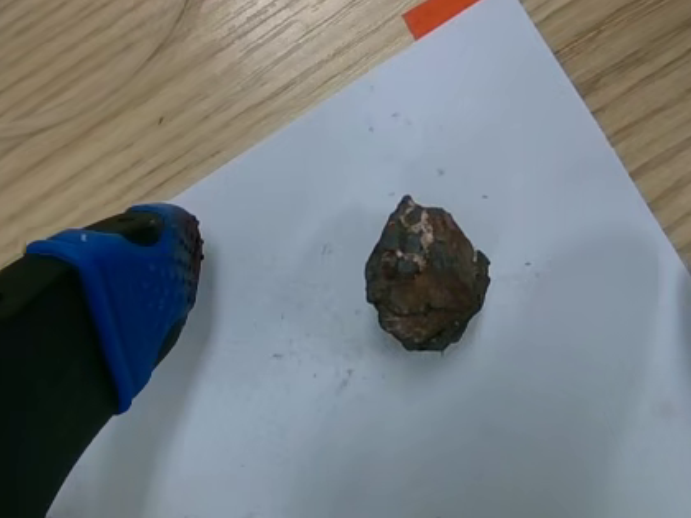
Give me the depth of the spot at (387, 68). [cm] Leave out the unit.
12.4
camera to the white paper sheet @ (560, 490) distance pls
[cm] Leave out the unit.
12.6
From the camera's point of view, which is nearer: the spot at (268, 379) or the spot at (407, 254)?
spot at (407, 254)
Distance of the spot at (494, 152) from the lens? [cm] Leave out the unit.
12.4
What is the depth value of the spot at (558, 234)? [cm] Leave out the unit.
12.4
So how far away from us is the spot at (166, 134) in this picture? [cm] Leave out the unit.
12.7
